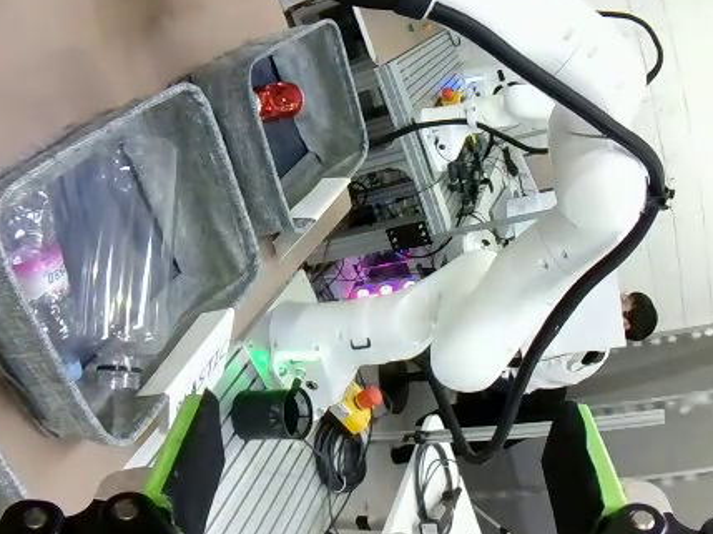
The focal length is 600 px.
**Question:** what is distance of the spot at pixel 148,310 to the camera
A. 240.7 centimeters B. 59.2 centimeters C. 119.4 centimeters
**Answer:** B

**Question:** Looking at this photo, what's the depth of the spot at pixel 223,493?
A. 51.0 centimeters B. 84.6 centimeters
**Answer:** B

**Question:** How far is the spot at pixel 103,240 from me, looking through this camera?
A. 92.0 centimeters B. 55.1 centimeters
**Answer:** B

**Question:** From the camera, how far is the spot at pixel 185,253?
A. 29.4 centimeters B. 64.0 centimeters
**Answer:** B

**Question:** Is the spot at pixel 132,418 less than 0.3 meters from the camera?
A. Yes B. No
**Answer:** B

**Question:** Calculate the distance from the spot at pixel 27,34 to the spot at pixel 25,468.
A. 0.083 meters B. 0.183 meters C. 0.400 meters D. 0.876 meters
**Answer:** C

